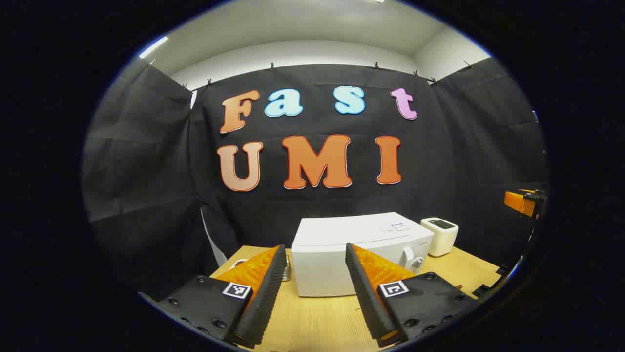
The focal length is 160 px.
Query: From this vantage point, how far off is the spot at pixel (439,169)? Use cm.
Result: 80.3cm.
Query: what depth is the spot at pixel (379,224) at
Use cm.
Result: 46.5cm.
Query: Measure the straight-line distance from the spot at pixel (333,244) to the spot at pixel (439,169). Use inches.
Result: 37.8in.
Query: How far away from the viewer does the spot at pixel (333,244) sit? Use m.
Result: 0.358m.
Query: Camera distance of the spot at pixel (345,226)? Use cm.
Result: 49.2cm.
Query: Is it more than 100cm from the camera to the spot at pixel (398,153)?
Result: No.
